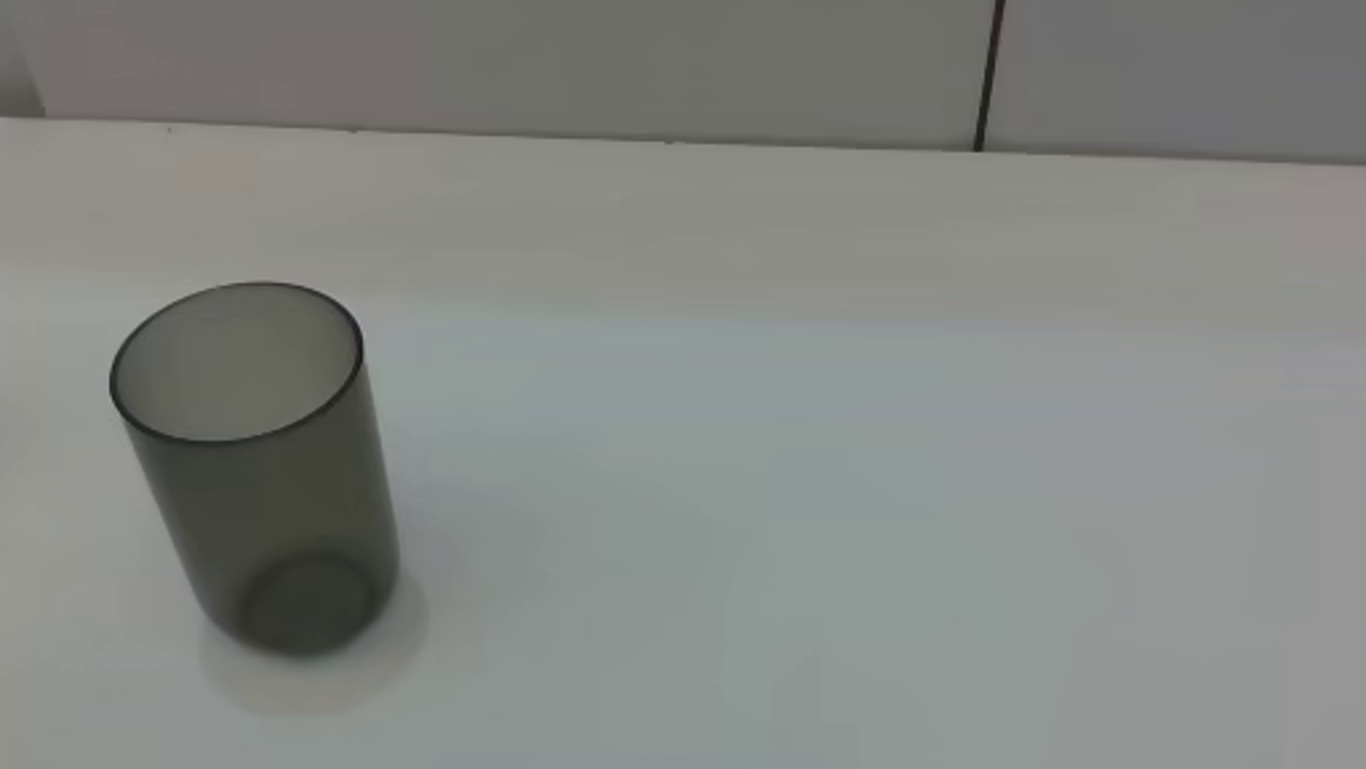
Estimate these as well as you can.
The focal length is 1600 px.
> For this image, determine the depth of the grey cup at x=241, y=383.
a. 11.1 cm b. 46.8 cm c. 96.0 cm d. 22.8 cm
b. 46.8 cm
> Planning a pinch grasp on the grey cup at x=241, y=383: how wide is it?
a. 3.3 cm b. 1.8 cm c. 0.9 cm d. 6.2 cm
d. 6.2 cm
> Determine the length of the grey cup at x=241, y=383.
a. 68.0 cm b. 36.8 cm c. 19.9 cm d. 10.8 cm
d. 10.8 cm
